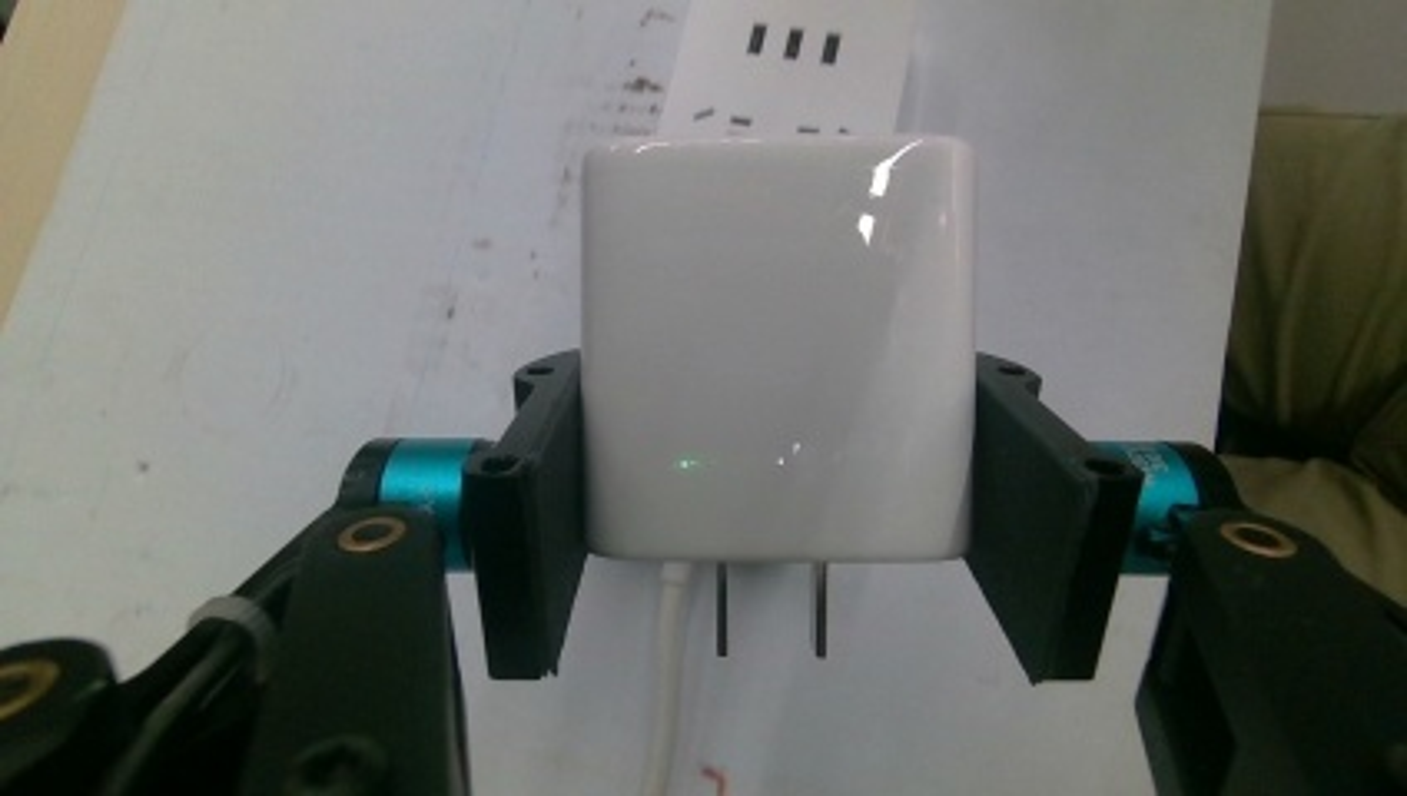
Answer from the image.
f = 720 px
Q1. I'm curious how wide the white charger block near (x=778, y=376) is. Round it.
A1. Looks like 5 centimeters.

